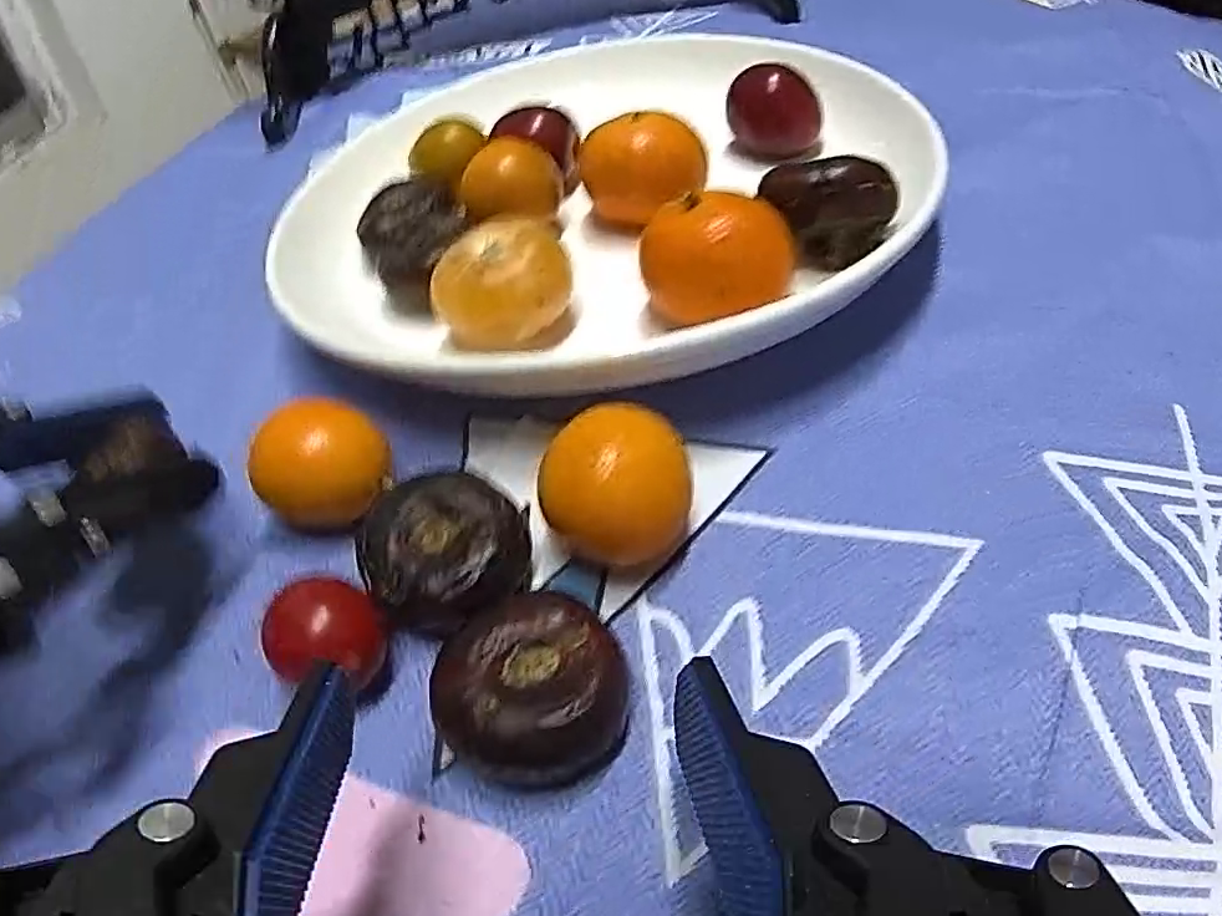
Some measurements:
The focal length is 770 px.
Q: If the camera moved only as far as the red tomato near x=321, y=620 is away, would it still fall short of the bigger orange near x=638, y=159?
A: Yes.
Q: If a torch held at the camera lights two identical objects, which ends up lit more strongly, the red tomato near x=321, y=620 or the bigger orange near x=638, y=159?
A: The red tomato.
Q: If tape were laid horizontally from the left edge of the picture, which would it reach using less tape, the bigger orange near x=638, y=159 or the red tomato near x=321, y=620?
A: The red tomato.
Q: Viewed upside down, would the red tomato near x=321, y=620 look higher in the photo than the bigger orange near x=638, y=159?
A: Yes.
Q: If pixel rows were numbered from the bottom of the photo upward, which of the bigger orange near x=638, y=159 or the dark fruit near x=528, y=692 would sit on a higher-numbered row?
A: The bigger orange.
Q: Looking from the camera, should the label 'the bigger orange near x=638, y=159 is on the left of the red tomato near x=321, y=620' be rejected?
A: Yes.
